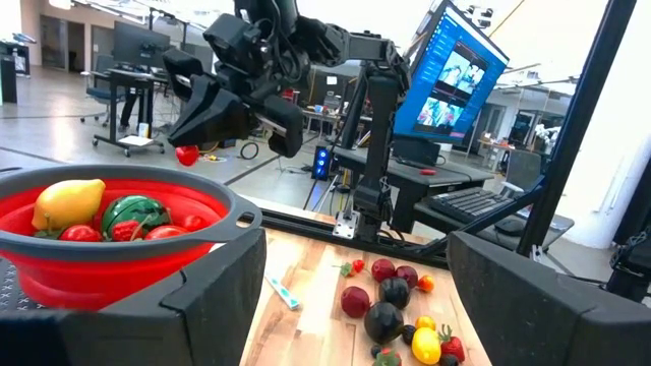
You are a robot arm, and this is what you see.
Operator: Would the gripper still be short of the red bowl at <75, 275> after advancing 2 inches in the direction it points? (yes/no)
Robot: Yes
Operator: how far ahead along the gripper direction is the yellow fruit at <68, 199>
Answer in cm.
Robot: 16.9 centimetres along the approach axis.
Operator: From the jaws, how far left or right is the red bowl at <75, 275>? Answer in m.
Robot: Something like 0.174 metres left.
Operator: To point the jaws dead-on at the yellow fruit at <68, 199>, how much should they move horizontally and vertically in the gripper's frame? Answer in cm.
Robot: You'd move 24.0 centimetres left and 5.4 centimetres down.
